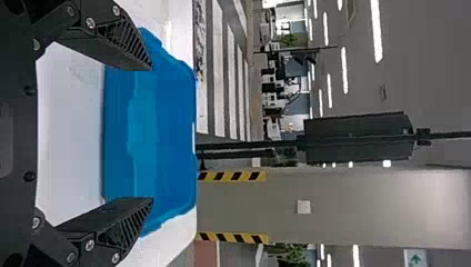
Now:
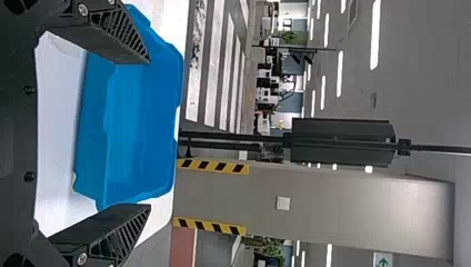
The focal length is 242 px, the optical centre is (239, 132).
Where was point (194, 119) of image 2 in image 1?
[205, 131]
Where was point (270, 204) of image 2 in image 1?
[290, 209]
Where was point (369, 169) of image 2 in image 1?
[387, 163]
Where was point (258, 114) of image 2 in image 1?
[266, 119]
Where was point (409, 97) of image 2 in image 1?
[420, 85]
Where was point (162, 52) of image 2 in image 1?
[174, 70]
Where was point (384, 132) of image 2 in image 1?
[400, 124]
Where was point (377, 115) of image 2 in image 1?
[389, 107]
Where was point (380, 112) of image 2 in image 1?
[392, 104]
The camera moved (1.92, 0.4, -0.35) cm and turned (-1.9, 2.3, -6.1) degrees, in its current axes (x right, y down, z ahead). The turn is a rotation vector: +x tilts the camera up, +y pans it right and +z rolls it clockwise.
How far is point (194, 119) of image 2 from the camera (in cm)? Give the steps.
In image 1: (205, 131)
Lens distortion: small
Corrected for the turn = (205, 131) rotated by (1.9, -2.3, 6.1) degrees = (196, 119)
Parallax in x = 196 - 194 = 2 px, too small to triangulate
Estimated depth ≈ 316.0 cm
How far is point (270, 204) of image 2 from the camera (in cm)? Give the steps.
In image 1: (290, 209)
Lens distortion: small
Corrected for the turn = (290, 209) rotated by (1.9, -2.3, 6.1) degrees = (272, 204)
Parallax in x = 272 - 270 = 2 px, too small to triangulate
Estimated depth ≈ 245.7 cm
